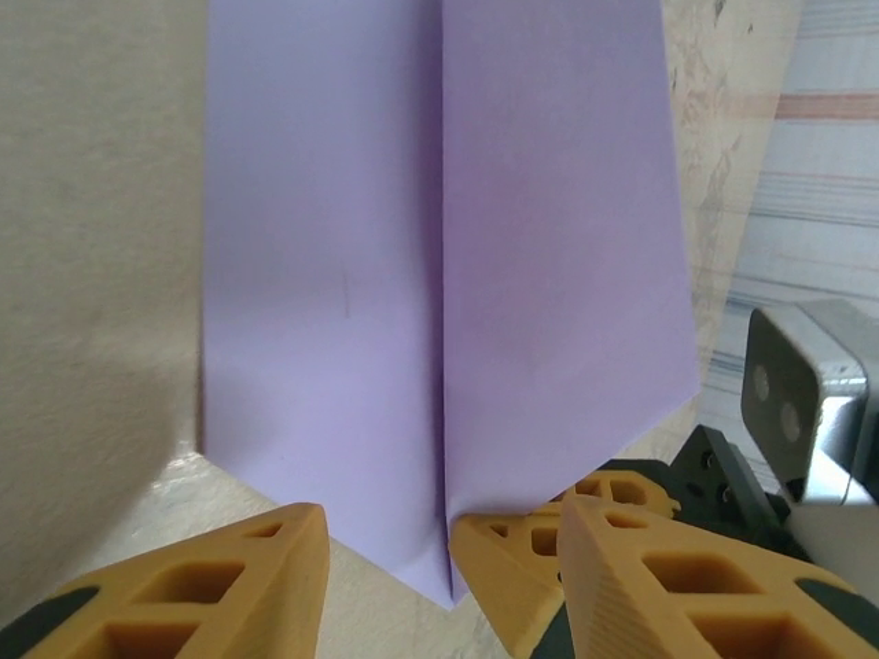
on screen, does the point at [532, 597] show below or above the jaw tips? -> below
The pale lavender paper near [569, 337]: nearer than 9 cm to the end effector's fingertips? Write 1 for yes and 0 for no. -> 1
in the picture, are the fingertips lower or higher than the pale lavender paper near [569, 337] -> lower
